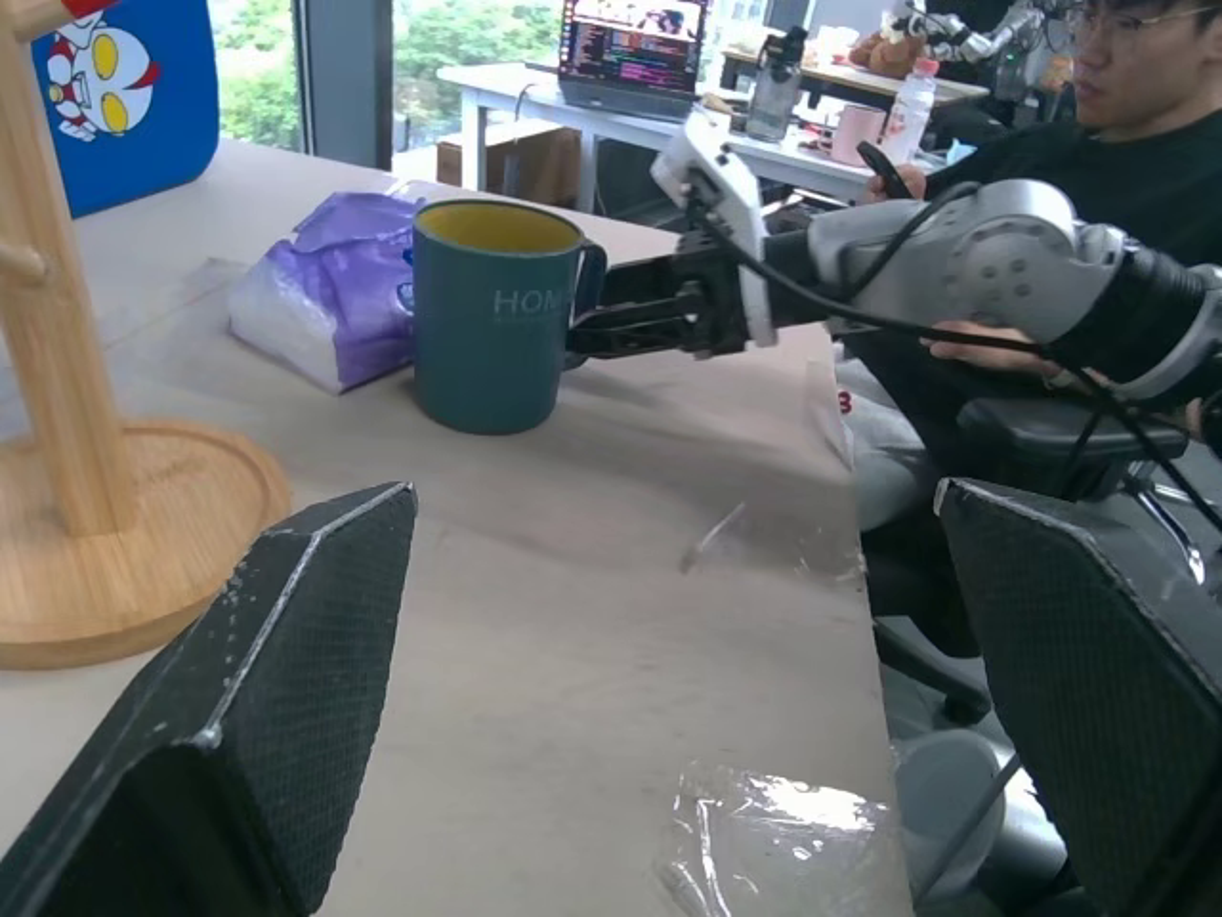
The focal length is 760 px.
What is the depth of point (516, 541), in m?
0.298
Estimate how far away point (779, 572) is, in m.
0.307
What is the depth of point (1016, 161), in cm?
92.5
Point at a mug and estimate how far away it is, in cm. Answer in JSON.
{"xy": [493, 316], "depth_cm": 32.4}
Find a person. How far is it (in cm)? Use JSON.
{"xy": [1146, 115], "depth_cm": 84.8}
